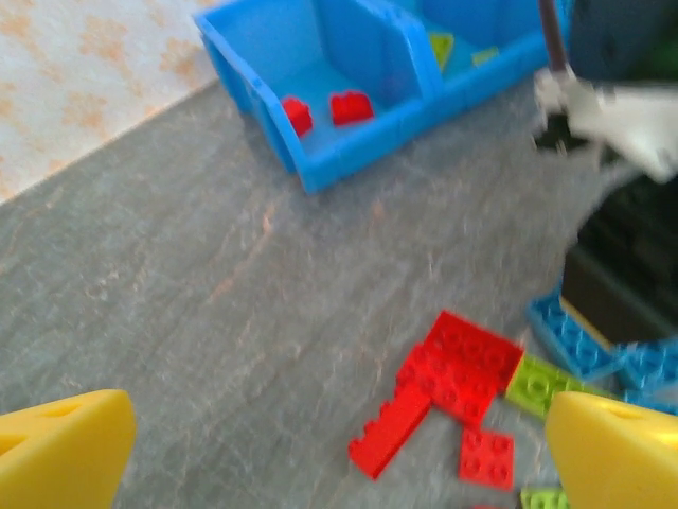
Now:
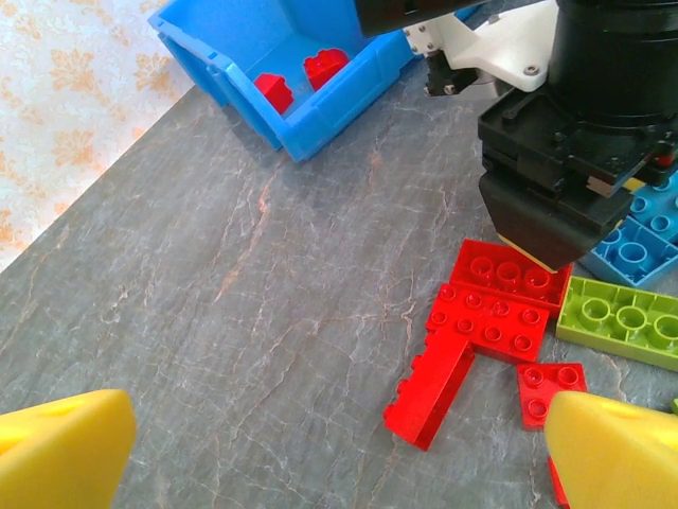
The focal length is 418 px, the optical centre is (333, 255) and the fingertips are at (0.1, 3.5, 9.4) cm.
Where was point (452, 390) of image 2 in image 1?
[406, 435]
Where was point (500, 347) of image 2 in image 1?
[454, 409]
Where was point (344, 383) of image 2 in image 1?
[314, 408]
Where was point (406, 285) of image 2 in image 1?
[383, 333]
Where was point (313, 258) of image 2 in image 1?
[305, 286]
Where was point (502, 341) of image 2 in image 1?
[457, 405]
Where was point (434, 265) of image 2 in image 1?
[411, 322]
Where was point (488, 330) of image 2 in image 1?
[447, 392]
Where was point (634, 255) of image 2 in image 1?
[587, 350]
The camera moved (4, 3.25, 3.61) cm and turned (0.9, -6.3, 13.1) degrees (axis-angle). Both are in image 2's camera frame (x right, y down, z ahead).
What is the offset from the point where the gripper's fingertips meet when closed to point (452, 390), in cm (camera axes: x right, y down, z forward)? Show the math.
Same point in image 1: (406, 435)
Lens distortion: small
Corrected for the turn = (406, 435) rotated by (-0.9, 6.3, -13.1) degrees = (496, 421)
Parallax in x = 496 - 452 = 44 px
Pixels from centre = 496 - 333 = 163 px
Depth = (focal length * move right - pixels from centre * move ahead) / parallax = (418 * 4 - 163 * 3.61) / 44 = (1672 - 588.43) / 44 = 1083.57 / 44 = 24.6 cm
Right of the camera = (x - centre x) * depth / focal length = (452 - 333) * 24.6 / 418 = 7.0 cm
Down from the camera = (y - centre y) * depth / focal length = (390 - 255) * 24.6 / 418 = 7.9 cm
From the fingertips = (right, down, depth) - fingertips = (7.0, 7.9, 24.6) - (0.1, 3.5, 9.4) = (6.9, 4.4, 15.2) cm
Between the fingers? no
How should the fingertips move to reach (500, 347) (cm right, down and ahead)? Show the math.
Same point in image 1: (454, 409)
Lens distortion: small
Corrected for the turn = (454, 409) rotated by (-0.9, 6.3, -13.1) degrees = (541, 385)
Parallax in x = 541 - 500 = 41 px
Pixels from centre = 541 - 333 = 208 px
Depth = (focal length * move right - pixels from centre * move ahead) / parallax = (418 * 4 - 208 * 3.61) / 41 = (1672 - 750.88) / 41 = 921.12 / 41 = 22.5 cm
Right of the camera = (x - centre x) * depth / focal length = (500 - 333) * 22.5 / 418 = 9.0 cm
Down from the camera = (y - centre y) * depth / focal length = (347 - 255) * 22.5 / 418 = 5.0 cm
From the fingertips = (right, down, depth) - fingertips = (9.0, 5.0, 22.5) - (0.1, 3.5, 9.4) = (8.9, 1.5, 13.1) cm
Between the fingers? no
